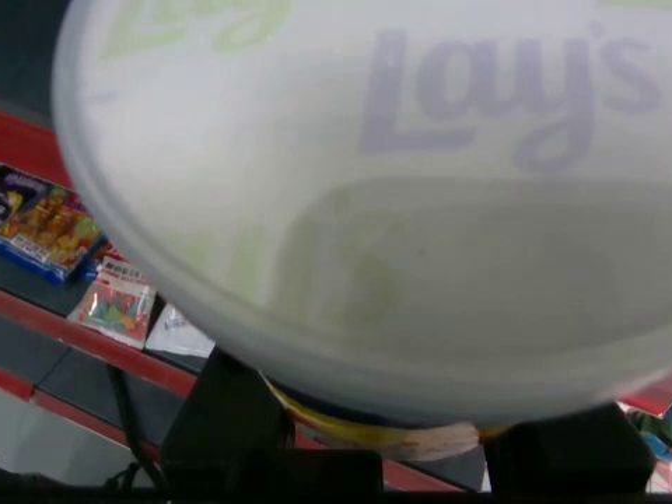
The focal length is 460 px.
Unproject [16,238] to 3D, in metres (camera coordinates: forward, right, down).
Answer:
(0.736, -0.514, -0.021)

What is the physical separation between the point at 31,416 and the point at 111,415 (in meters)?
0.209

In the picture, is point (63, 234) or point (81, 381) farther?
point (81, 381)

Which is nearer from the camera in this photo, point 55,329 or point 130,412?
point 55,329

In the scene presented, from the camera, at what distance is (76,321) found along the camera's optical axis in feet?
2.267

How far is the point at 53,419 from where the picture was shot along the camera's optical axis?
1.042m

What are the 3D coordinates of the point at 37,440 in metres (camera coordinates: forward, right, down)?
(1.018, -0.665, 0.419)

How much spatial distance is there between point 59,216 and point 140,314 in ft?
0.800

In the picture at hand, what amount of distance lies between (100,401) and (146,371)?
1.411ft

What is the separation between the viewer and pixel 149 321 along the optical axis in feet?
2.268

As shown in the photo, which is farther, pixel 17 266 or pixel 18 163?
pixel 17 266

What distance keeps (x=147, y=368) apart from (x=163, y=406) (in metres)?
0.386

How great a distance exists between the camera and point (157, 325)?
2.238 feet

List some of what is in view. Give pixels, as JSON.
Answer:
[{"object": "pale-lidded can", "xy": [427, 210]}]

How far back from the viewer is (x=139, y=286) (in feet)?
2.291

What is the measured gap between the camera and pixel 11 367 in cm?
104.2

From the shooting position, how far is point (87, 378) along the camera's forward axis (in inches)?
40.80

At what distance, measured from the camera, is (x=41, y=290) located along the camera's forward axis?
28.14 inches
